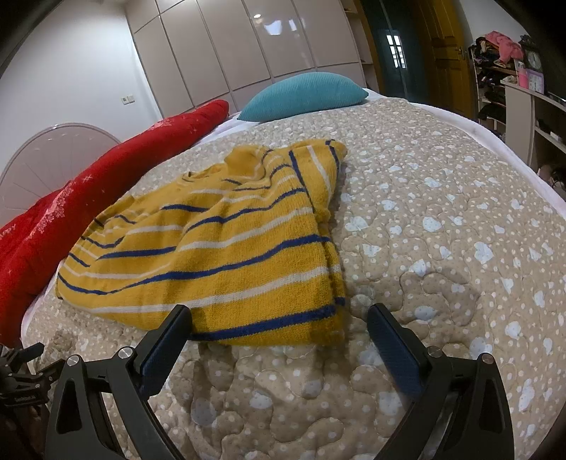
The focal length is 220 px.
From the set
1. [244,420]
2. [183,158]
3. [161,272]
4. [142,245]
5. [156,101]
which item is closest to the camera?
[244,420]

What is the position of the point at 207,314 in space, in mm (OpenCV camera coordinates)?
(-39, 39, 109)

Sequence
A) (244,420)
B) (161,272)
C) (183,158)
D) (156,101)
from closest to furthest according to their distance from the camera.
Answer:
1. (244,420)
2. (161,272)
3. (183,158)
4. (156,101)

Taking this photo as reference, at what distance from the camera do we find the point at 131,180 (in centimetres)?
57.9

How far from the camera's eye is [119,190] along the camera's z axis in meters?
0.541

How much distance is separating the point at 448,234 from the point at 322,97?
63.3 centimetres

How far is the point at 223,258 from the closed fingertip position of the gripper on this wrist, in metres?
0.044

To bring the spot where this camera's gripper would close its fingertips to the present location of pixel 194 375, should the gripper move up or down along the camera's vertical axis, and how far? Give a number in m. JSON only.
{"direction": "down", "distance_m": 0.040}

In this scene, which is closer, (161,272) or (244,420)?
(244,420)

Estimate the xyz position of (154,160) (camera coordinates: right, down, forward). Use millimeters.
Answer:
(-458, -295, 654)

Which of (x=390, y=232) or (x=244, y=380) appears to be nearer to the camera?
(x=244, y=380)

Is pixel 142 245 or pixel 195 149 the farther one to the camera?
pixel 195 149

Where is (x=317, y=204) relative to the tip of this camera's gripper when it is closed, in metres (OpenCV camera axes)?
(0.025, -0.062, 0.019)

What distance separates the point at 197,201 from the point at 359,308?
0.157 meters

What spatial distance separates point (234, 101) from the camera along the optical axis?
185.9 centimetres

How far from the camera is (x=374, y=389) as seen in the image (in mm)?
73

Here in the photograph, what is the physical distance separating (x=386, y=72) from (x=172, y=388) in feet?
11.289

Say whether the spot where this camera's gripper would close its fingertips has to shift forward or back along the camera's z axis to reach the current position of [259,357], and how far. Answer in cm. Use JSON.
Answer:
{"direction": "back", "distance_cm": 2.7}

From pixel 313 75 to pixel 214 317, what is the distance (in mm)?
797

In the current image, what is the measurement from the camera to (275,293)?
105 mm

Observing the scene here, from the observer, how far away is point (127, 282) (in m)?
0.149

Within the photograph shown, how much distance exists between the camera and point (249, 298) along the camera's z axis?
0.107 meters

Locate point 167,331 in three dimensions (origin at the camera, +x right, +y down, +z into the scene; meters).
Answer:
(-0.050, 0.040, 0.082)

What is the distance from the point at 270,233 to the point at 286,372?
8.0cm

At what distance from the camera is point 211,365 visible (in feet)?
0.341

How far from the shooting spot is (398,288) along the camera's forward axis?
10.6 cm

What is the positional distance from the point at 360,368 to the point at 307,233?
0.253 feet
